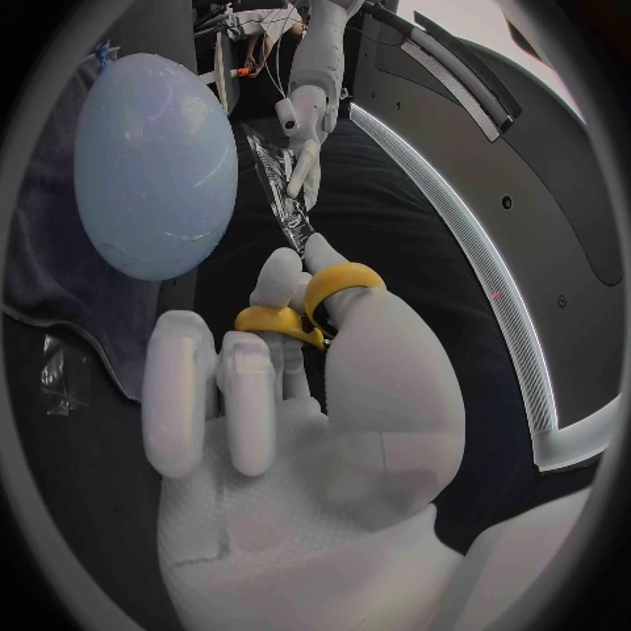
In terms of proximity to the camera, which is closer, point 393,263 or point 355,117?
point 393,263

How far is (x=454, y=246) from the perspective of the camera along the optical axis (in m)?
1.103

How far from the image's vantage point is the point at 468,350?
0.762 meters

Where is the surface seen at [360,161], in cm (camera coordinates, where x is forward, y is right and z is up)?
(139.8, 46.3, 115.7)

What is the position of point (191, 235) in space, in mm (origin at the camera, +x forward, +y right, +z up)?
(134, -110, 57)

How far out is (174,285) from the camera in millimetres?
304

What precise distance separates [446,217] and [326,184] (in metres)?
1.063

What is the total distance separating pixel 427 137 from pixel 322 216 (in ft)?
4.295

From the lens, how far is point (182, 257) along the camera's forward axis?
0.462 feet

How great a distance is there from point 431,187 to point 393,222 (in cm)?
70.5

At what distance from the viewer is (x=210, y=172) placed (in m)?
0.119

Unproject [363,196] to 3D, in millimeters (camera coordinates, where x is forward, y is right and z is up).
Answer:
(1143, 374, 681)

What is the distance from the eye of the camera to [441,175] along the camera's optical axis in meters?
1.120

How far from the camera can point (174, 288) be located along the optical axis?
1.002ft

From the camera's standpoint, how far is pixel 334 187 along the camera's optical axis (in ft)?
3.748

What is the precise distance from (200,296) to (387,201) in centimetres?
133.0

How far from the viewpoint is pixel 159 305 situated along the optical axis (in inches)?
9.84

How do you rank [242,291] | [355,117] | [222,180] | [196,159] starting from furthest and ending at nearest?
[355,117] > [242,291] > [222,180] > [196,159]

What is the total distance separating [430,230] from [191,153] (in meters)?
1.504

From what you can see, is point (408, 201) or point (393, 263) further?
point (408, 201)

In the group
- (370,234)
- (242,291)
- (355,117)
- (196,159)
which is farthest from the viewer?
(355,117)

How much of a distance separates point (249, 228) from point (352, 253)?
601 millimetres

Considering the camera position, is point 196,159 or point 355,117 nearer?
point 196,159
